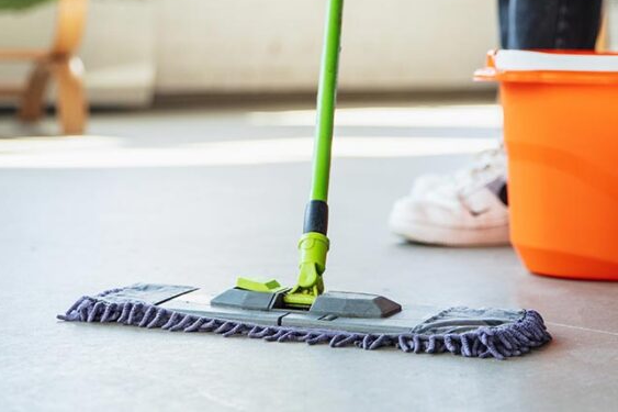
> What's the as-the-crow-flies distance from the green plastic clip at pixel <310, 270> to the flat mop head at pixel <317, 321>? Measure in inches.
2.6
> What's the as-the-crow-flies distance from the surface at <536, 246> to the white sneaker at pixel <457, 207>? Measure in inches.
9.7
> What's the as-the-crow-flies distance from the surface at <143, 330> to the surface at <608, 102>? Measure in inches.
22.0
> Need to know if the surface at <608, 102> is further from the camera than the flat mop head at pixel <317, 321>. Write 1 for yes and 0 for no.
1
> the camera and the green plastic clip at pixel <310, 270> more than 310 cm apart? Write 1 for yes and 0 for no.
0
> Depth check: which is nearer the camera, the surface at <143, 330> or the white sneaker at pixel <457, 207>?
surface at <143, 330>
